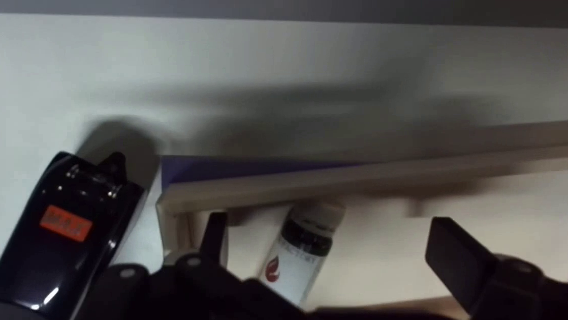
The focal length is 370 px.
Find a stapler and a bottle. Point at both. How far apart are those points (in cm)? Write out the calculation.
Stapler: pixel (60, 255), depth ≈ 12.6 cm
Bottle: pixel (293, 267), depth ≈ 16.3 cm
Gap in the image plane ≈ 8.3 cm
Depth gap = 16.3 - 12.6 = 3.7 cm
Distance = √(gap in the image plane² + depth gap²) = √(8.3² + 3.7²) = 9.1 cm
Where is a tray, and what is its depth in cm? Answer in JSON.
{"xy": [278, 189], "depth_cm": 15.7}
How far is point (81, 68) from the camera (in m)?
0.156
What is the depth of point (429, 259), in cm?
16.0
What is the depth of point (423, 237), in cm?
19.1
